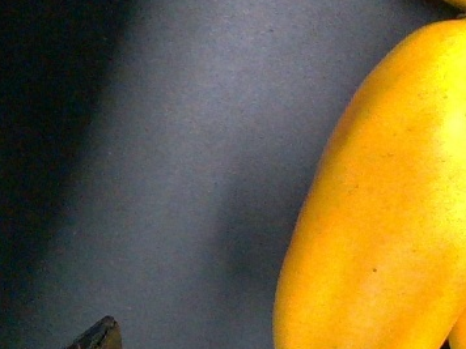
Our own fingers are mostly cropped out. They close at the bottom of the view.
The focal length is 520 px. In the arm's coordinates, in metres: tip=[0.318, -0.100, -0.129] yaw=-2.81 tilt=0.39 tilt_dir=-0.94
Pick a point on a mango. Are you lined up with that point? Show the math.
Mango: at (409, 218)
Spot straight below the gripper: (337, 296)
Offset right in the image ≈ 0.016 m
Offset up in the image ≈ 0.021 m
Image right, in the arm's axes = (cos(yaw), sin(yaw)) = (cos(-2.81), sin(-2.81)) = (-0.946, -0.326)
Image up, in the arm's axes = (-sin(yaw), cos(yaw)) = (0.326, -0.946)
Move = offset right · image right + offset up · image up = 0.016 · (-0.946, -0.326) + 0.021 · (0.326, -0.946) = (-0.008, -0.025) m
New position = tip + move = (0.318, -0.100) + (-0.008, -0.025) = (0.310, -0.125) m
Distance to move = √((-0.008)² + (-0.025)²) = 0.026 m
Lined up (within 0.02 m)? 0.026 ≥ 0.02, so no
